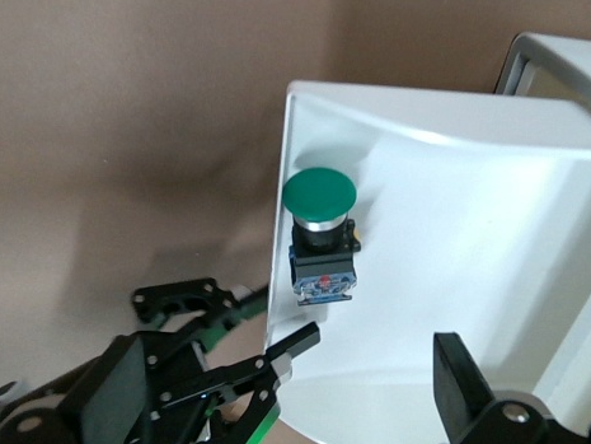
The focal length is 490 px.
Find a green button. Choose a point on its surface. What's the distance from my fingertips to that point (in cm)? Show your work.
Where the fingertips would meet: at (288, 342), depth ≈ 16.4 cm
Green button: at (319, 194), depth ≈ 25.3 cm
Forward = object depth - fingertip depth = 25.3 - 16.4 = 8.9 cm
Right of the fingertips ≈ 1.0 cm
Down from the fingertips ≈ -4.4 cm
Total distance = √(forward² + right² + down²) = √(8.9² + 1.0² + (-4.4)²) = 10.0 cm
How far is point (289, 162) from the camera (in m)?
0.262
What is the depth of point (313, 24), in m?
0.309
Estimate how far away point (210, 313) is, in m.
0.307
